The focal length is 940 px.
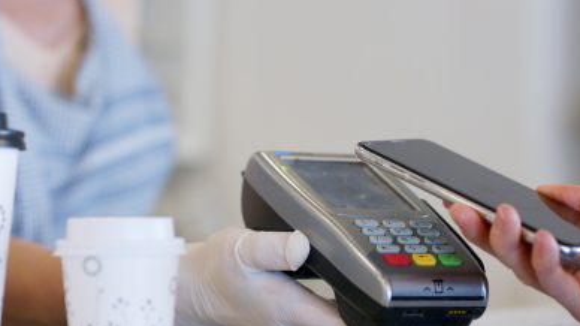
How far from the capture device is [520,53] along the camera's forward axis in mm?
2414

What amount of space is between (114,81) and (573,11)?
56.6 inches

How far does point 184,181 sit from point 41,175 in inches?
33.8

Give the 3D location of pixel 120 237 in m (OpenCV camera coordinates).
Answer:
(-0.09, 0.04, 0.51)

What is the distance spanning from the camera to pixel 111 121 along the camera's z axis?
1.60m

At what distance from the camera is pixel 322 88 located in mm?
2441

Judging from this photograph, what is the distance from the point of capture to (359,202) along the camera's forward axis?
64cm

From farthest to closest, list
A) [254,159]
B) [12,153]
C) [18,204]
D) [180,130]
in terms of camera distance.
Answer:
[180,130] > [18,204] > [254,159] > [12,153]

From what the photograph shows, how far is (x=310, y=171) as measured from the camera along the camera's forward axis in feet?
2.24

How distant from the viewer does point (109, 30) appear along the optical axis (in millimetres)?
1682

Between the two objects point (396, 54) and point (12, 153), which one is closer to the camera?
point (12, 153)

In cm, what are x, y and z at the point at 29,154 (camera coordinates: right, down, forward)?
(-38, -1, 137)

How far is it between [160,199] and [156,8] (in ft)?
1.47

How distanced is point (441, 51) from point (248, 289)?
6.19 feet

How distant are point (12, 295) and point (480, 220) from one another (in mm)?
531

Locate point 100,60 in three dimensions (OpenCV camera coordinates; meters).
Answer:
(-0.32, -0.18, 1.62)

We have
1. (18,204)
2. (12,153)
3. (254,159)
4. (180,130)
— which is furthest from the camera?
(180,130)

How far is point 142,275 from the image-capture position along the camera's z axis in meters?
0.51

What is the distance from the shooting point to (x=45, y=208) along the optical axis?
4.53 ft

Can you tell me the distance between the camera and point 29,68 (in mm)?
1591

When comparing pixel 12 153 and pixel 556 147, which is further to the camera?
pixel 556 147

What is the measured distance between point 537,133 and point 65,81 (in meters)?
1.31
